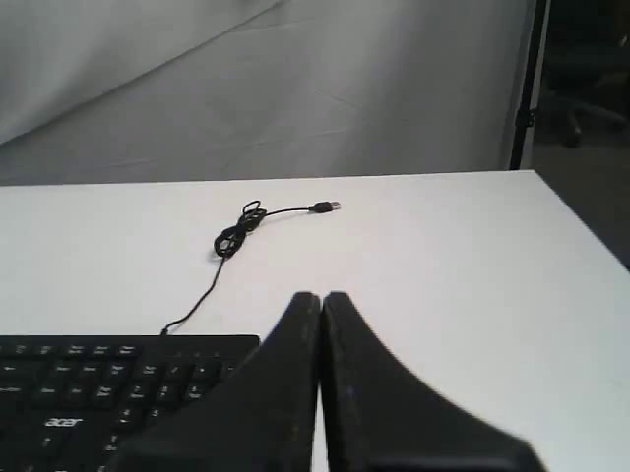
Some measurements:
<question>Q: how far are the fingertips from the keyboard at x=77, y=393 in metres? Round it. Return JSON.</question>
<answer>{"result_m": 0.27}</answer>
